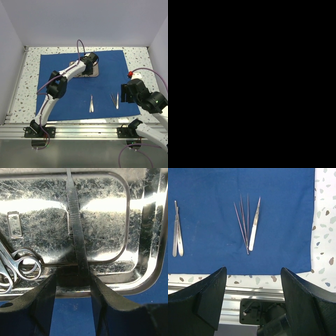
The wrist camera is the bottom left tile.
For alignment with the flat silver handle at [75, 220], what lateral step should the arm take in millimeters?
right by 3
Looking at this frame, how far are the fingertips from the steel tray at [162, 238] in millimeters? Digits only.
103
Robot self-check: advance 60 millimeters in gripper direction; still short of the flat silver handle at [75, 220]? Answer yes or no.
no
